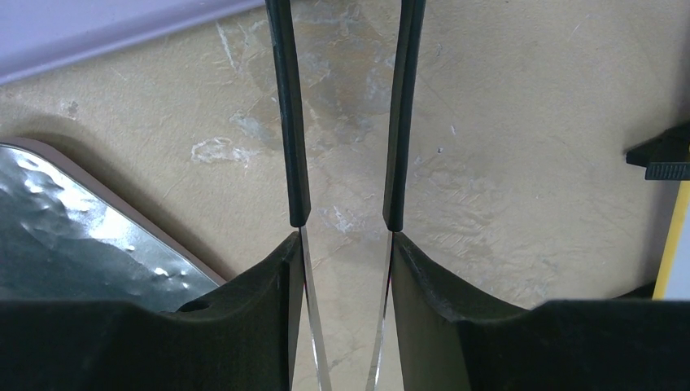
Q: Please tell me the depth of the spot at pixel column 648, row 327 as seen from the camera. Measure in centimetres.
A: 3.2 centimetres.
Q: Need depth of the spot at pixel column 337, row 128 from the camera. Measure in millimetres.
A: 184 millimetres.
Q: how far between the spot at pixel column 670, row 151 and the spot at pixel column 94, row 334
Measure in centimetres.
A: 27.8 centimetres.
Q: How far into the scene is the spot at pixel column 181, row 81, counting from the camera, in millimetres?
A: 160 millimetres.
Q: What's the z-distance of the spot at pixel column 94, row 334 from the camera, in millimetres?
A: 32 millimetres.
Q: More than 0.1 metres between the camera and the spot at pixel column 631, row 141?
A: Yes.
